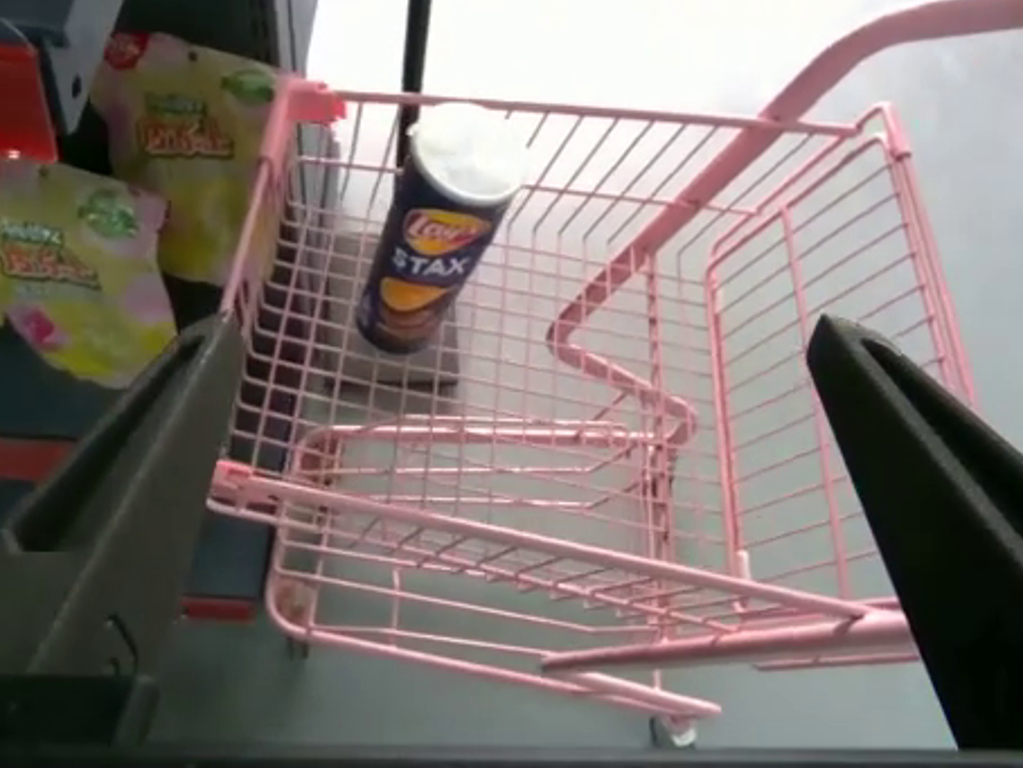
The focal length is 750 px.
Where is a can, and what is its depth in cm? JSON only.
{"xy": [460, 179], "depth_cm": 41.0}
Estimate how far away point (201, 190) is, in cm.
61.1
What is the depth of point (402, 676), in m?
1.034
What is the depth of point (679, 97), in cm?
169.5
